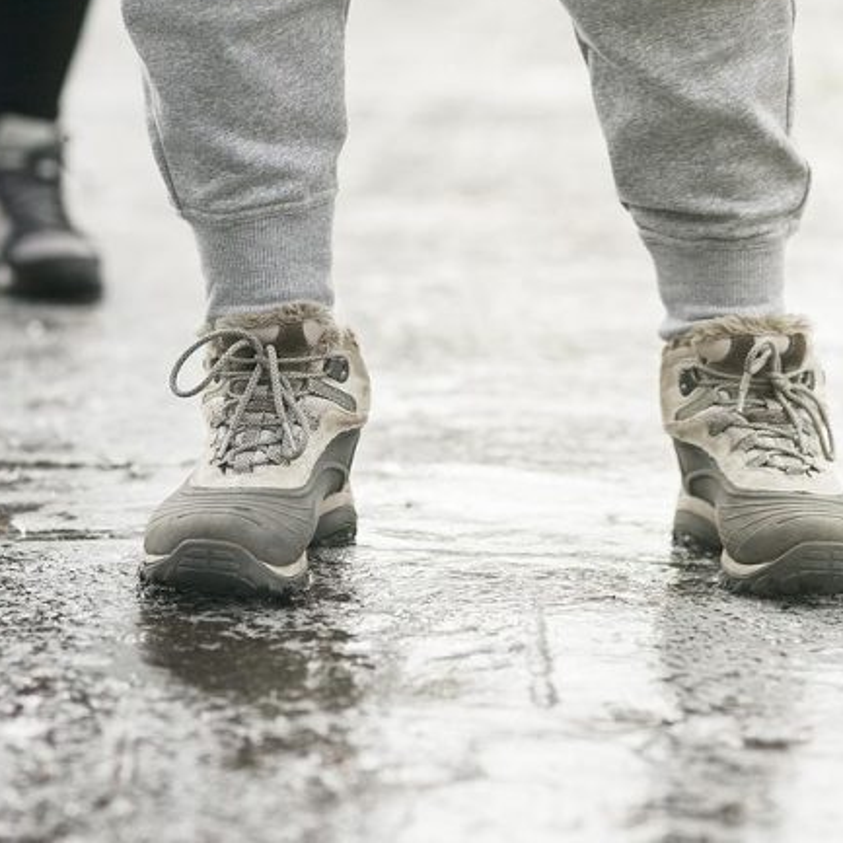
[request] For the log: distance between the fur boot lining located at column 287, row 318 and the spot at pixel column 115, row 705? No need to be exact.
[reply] 0.4 meters
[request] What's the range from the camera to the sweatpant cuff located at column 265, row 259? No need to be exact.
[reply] 1.9 meters
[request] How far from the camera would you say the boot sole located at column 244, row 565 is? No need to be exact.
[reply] 1.9 meters
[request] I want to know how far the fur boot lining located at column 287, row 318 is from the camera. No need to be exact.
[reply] 2.0 meters
